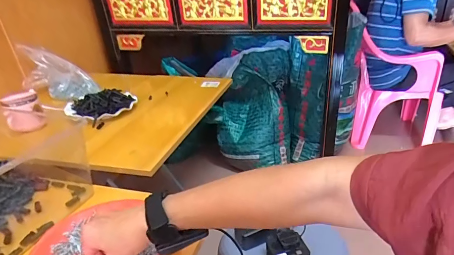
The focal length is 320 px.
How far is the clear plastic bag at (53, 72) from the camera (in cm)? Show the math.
Endpoints: (18, 51), (99, 84)
Physical size ~ 26.7 cm
Size in the image = sqrt((99 - 18)**2 + (84 - 51)**2) = 87 px
Depth = focal length * physical size / size in the image = 320 * 26.7 / 87 = 98.2 cm
